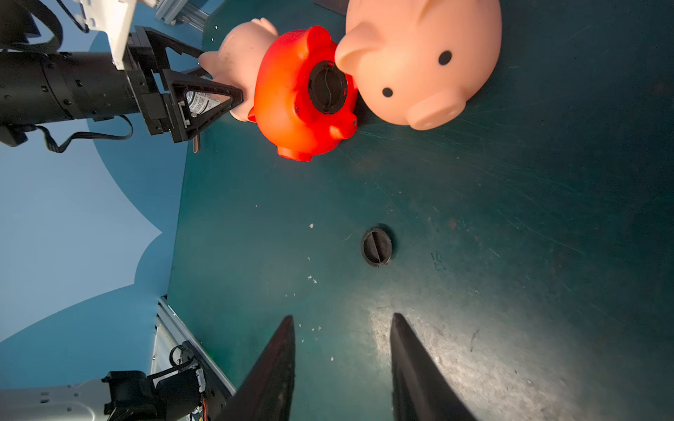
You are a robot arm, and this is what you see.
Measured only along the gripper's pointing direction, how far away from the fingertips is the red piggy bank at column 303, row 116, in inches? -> About 6.7 inches.
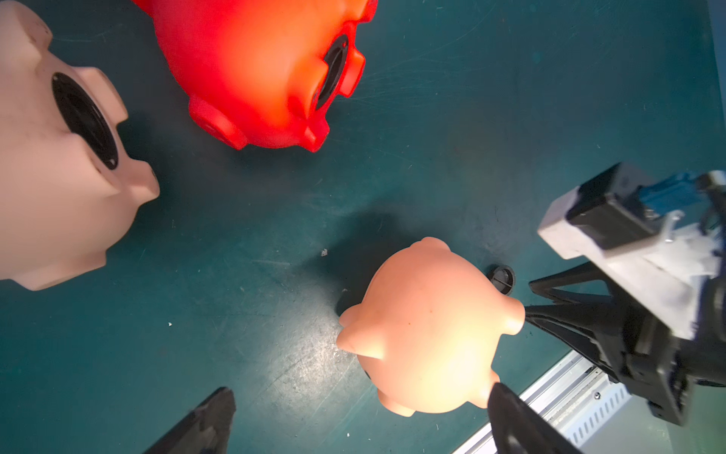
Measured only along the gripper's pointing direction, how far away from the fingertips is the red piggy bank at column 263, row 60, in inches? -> About 3.1 inches.
